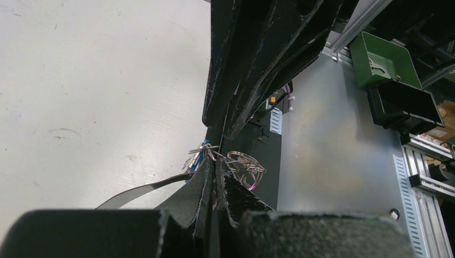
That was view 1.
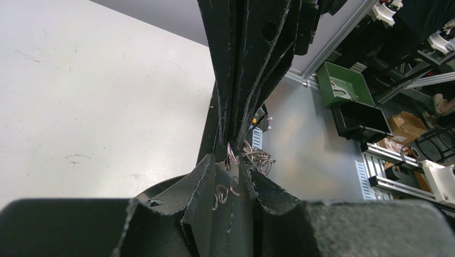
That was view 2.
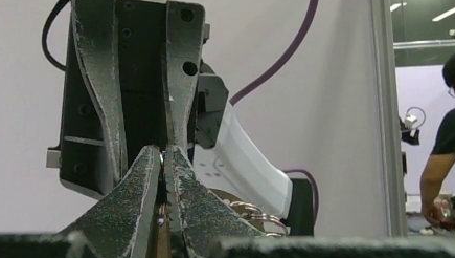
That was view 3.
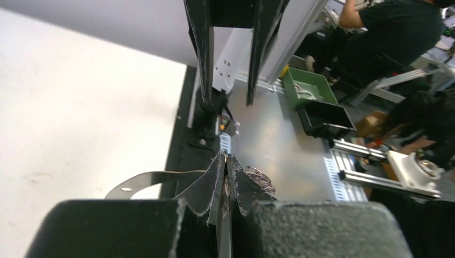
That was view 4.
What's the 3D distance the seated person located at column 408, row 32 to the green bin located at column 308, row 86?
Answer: 0.983 metres
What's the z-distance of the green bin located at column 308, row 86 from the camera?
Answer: 1.027 metres
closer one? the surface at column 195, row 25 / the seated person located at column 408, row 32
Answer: the surface at column 195, row 25
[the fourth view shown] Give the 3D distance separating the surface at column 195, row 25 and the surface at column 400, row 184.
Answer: 0.946 metres
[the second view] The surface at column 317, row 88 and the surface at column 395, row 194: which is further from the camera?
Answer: the surface at column 317, row 88
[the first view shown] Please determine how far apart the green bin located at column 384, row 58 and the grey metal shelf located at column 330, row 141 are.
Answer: 0.476 metres
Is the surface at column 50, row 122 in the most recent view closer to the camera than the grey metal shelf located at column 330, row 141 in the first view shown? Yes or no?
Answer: yes
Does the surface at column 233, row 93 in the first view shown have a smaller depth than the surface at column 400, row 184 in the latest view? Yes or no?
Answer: yes
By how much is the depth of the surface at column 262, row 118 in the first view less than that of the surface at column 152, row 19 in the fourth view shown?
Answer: 0.168 metres
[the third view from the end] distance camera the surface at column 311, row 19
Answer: 0.137 metres
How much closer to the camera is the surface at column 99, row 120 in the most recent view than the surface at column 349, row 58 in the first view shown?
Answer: 0.271 metres
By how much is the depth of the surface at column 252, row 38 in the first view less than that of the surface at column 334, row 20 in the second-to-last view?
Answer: 0.706 metres
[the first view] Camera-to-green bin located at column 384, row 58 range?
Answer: 0.904 metres
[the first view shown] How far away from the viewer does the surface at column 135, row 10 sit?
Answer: 0.604 metres
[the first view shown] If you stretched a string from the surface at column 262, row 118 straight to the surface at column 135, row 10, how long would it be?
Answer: 0.384 metres
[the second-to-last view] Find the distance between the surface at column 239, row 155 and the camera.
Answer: 0.510 metres
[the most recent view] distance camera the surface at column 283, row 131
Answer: 0.793 metres
